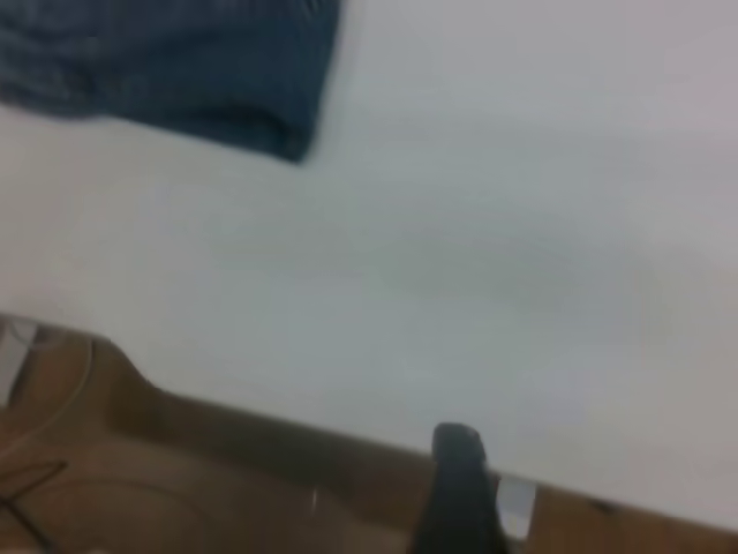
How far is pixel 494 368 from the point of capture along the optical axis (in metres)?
0.448

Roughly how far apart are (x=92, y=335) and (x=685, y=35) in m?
0.469

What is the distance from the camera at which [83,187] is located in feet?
1.688

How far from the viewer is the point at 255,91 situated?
1.672ft

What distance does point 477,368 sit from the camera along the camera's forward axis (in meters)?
0.449

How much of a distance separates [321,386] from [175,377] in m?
0.096

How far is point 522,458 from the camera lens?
1.406 feet

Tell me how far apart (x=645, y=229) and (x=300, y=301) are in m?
0.235

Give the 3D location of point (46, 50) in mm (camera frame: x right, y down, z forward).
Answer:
(-241, -178, 541)

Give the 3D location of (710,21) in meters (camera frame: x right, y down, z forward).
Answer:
(0.252, -0.190, 0.513)

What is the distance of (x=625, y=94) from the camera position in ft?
1.643

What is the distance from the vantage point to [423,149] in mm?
498

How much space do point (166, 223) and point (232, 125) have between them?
0.085 metres

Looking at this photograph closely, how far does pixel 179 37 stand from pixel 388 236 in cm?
22.2

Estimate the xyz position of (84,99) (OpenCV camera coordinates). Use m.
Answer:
(-0.207, -0.137, 0.527)

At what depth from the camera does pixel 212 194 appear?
1.649 ft

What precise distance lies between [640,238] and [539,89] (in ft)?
0.428

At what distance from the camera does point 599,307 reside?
1.493ft
